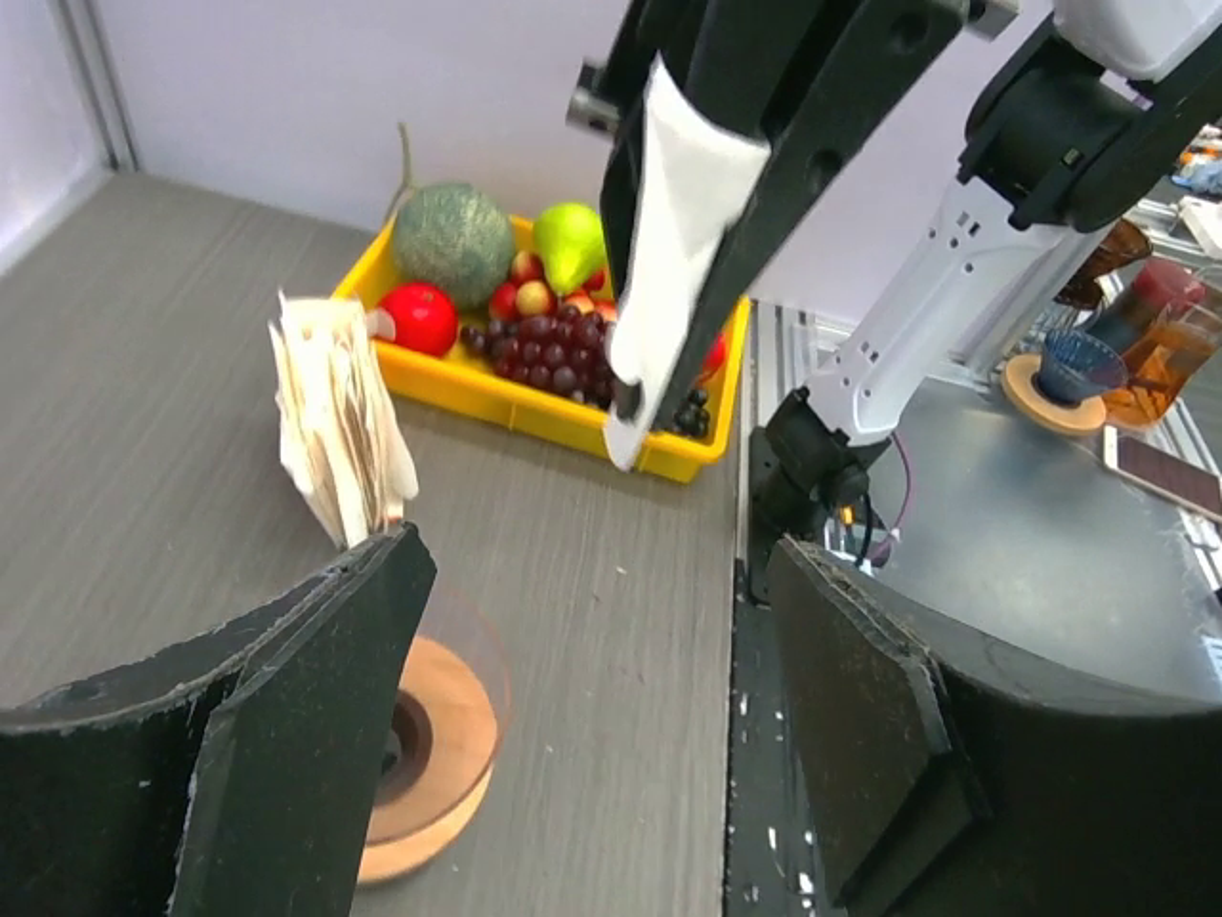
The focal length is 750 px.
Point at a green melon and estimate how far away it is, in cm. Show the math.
Pixel: (451, 239)
Endpoints: (402, 208), (506, 272)
Size in the image = √((506 − 402)² + (272 − 208)²) = 122 px
Real size ≈ 11.1 cm
Distance from the camera = focal length × real size / size in the image = 750 × 11.1 / 122 = 68.2 cm
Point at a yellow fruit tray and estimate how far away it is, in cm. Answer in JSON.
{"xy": [455, 383], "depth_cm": 64.9}
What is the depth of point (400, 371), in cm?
65.2
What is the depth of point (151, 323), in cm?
68.0
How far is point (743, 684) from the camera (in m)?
0.58
